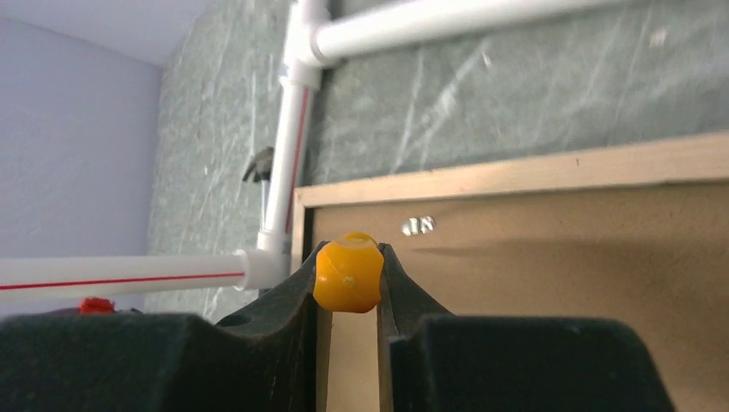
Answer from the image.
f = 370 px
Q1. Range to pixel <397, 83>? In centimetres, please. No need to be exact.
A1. 25

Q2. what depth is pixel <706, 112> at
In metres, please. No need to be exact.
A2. 0.13

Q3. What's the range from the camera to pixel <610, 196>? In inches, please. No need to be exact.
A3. 6

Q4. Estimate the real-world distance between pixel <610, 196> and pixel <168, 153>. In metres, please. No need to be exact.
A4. 0.72

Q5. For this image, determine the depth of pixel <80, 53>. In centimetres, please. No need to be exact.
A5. 72

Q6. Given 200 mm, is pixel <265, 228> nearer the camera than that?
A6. nope

